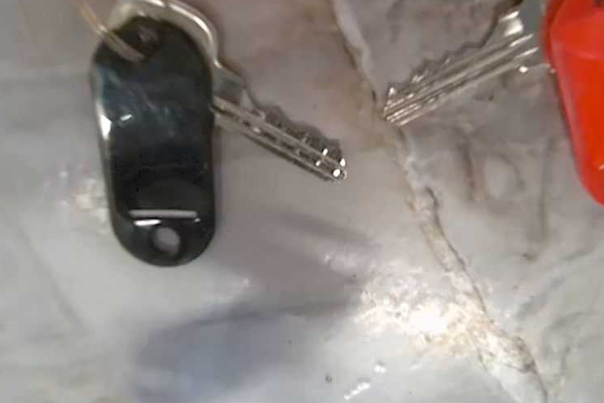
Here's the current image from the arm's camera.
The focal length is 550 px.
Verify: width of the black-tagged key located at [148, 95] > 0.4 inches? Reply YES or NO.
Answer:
YES
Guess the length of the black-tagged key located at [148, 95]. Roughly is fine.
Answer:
Best guess, 2 inches.
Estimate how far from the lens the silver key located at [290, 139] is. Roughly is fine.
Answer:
Roughly 4 inches.
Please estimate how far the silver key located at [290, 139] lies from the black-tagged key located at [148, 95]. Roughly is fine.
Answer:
It comes to 1 inch.
